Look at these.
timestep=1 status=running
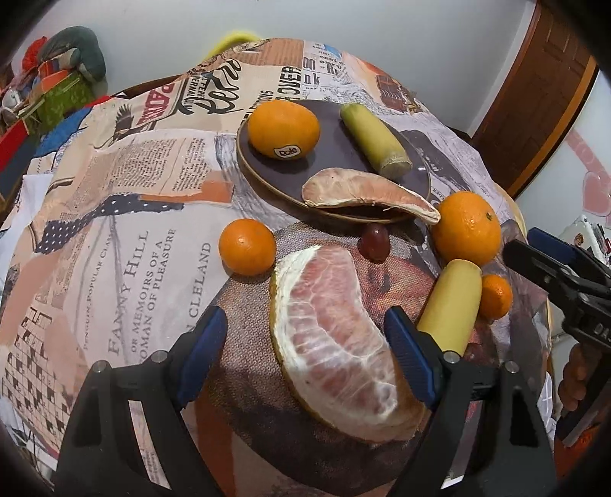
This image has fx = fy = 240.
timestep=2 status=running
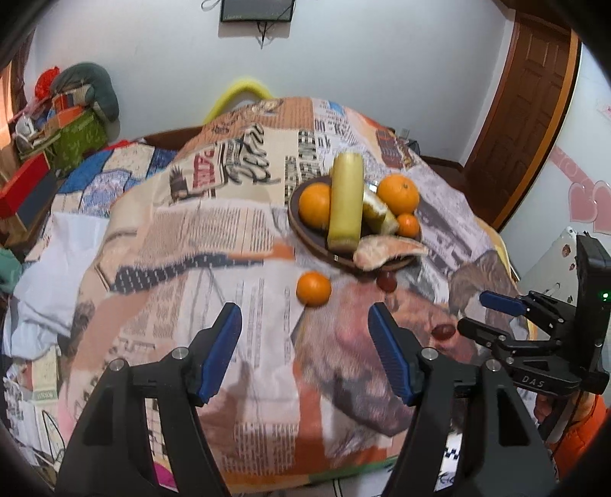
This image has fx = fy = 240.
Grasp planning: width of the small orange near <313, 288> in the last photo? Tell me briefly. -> Approximately 1.3 in.
